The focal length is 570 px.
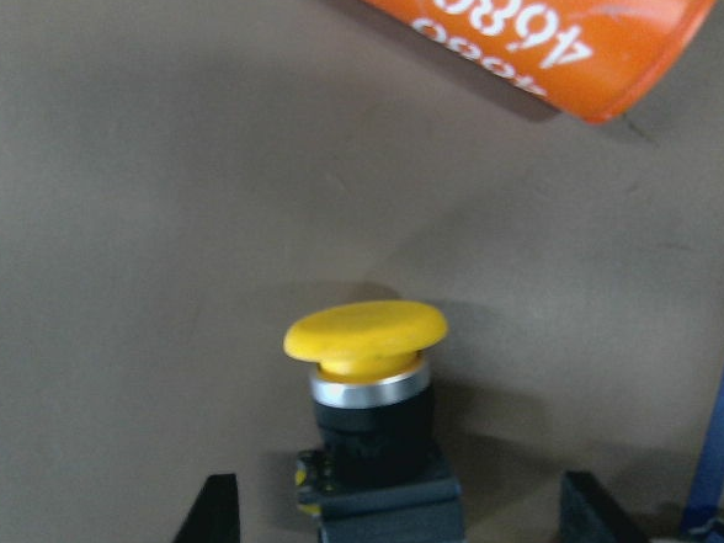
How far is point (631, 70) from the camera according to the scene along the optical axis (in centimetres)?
11.9

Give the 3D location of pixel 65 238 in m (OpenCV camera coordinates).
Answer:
(-0.077, -0.009, 0.148)

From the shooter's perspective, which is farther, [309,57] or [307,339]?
[309,57]

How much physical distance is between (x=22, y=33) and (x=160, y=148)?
0.144 feet

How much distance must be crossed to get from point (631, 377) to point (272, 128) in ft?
0.405

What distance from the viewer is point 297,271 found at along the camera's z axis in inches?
6.08

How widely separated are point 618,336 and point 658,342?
0.040 ft

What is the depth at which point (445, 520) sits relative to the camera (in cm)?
13.1

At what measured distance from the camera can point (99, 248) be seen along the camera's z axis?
0.149 metres

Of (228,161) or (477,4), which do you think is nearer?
(477,4)

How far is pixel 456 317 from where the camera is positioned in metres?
0.159

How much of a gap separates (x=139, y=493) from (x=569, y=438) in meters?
0.122

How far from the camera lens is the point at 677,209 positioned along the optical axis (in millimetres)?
163

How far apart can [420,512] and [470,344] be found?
0.049 metres

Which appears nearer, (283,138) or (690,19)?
(690,19)

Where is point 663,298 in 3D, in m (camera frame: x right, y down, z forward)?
(0.087, 0.008, 0.164)

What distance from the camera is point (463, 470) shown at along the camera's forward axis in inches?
6.40

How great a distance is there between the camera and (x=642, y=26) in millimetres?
114

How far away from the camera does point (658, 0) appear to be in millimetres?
112

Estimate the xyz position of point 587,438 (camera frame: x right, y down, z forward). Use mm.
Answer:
(66, 49, 165)
